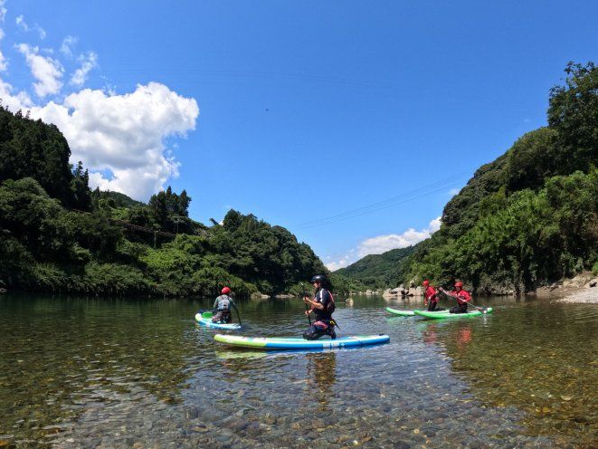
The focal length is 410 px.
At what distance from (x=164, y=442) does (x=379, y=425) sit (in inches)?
123

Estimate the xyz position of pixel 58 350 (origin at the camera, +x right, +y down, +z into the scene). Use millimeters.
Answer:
(-7463, 3939, 12974)

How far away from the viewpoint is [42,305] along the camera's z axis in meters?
32.8

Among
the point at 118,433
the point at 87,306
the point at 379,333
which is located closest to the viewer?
the point at 118,433

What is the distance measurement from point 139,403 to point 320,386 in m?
3.46

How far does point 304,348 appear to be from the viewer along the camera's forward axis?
12632 mm

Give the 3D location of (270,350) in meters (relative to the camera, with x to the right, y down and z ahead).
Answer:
(-0.87, 3.96, 12.76)

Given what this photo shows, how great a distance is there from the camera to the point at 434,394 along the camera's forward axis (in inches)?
292

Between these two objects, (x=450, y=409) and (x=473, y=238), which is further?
(x=473, y=238)

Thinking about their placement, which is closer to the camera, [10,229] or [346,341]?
[346,341]

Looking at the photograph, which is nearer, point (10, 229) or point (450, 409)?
point (450, 409)

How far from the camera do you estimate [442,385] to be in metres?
7.99

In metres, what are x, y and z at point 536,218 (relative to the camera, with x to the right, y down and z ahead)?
(24.25, -0.58, 40.98)

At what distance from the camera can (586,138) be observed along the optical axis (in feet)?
164

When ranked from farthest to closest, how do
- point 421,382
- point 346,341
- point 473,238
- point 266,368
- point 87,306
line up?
point 473,238 → point 87,306 → point 346,341 → point 266,368 → point 421,382

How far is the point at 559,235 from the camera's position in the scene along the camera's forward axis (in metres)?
38.3

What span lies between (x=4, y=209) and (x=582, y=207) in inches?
2553

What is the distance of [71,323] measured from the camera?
2092cm

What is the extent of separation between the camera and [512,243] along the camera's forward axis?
43.6m

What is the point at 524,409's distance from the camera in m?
6.37

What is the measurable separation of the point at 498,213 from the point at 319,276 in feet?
147

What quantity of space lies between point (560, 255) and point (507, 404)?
39295mm

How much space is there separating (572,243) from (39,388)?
43.3 meters
